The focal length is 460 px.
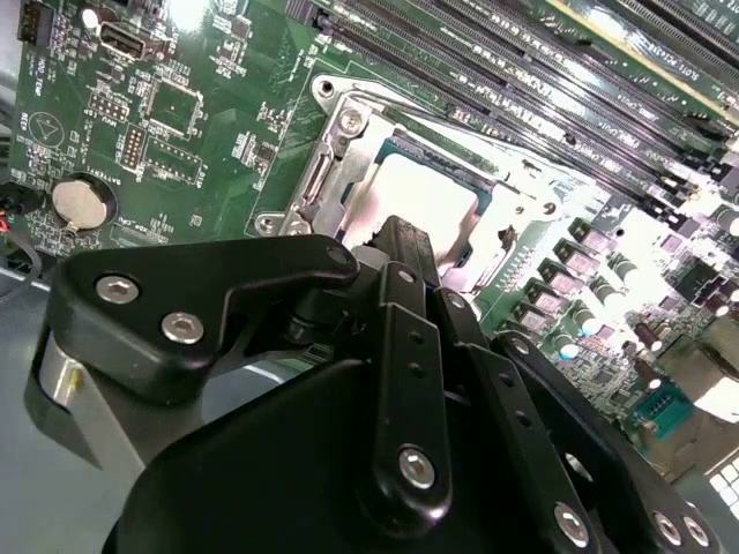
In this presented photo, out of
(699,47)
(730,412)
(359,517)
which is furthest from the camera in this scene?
(730,412)

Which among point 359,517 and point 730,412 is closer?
point 359,517

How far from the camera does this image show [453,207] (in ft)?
0.550

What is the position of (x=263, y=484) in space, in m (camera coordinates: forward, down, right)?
(0.061, 0.028, -0.014)

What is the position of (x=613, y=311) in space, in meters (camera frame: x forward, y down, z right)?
(0.198, 0.016, 0.107)

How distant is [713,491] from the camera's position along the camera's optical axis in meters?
0.191

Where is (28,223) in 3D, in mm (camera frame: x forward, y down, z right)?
(183, -20, -137)

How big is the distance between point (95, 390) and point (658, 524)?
0.321 ft

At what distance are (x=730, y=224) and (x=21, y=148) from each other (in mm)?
269

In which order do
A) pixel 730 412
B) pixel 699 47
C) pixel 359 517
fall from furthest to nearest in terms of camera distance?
1. pixel 730 412
2. pixel 699 47
3. pixel 359 517

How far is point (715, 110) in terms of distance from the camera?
15.7cm

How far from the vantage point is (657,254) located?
0.186 m

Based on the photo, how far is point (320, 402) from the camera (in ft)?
0.256

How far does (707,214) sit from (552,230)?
0.051m

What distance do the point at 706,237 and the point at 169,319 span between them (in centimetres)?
20.1

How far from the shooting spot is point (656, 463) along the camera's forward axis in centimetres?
21.6

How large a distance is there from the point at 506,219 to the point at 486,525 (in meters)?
0.124

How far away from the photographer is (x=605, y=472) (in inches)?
3.72

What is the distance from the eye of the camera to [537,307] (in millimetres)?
192

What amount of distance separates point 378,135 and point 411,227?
0.034 meters

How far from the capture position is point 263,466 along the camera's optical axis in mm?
63

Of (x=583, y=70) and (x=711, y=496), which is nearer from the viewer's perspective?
(x=583, y=70)

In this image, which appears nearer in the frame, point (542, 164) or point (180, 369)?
point (180, 369)
